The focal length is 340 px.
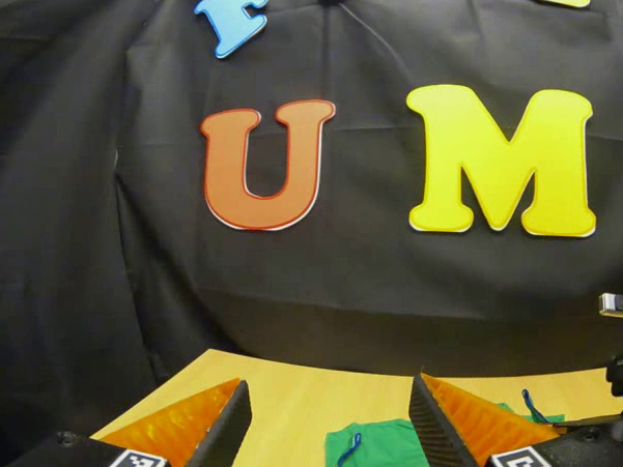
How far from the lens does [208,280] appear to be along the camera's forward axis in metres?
0.656

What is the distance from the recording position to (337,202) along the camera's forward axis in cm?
56.2

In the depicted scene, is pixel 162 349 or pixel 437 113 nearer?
pixel 437 113

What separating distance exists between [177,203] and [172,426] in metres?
0.637

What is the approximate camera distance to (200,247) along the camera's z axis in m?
0.657

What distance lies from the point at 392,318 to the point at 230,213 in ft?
1.236

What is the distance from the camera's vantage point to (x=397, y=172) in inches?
20.75

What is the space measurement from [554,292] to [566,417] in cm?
26.0

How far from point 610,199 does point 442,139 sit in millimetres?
345

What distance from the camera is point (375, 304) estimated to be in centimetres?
56.1

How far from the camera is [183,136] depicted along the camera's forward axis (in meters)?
0.662

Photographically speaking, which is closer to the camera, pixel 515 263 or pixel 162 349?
pixel 515 263

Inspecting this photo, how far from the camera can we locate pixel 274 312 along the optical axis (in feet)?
2.042

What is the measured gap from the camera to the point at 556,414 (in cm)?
35.3

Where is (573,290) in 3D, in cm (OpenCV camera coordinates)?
(47.1, 11.2, 45.2)

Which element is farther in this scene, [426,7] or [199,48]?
[199,48]

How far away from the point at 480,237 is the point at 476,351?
245mm

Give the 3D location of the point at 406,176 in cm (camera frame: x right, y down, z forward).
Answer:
(15.6, -10.8, 52.3)

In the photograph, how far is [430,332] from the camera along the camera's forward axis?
0.540 metres

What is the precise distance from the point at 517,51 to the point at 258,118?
51.8 cm

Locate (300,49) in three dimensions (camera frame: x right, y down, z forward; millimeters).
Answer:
(-30, -422, 572)
